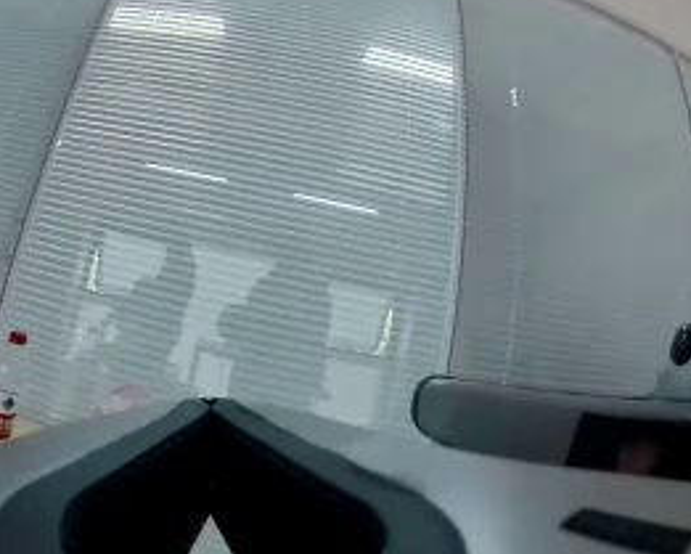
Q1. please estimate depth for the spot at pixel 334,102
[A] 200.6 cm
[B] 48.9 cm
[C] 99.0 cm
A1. [C]

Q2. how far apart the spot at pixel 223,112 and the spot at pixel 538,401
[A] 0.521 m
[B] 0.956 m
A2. [B]

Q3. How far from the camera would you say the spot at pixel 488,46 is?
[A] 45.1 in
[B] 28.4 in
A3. [A]

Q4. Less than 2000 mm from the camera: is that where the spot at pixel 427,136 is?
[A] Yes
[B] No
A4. [A]

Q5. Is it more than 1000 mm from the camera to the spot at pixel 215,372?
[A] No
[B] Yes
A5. [A]

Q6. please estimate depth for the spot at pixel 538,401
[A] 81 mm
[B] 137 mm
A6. [B]

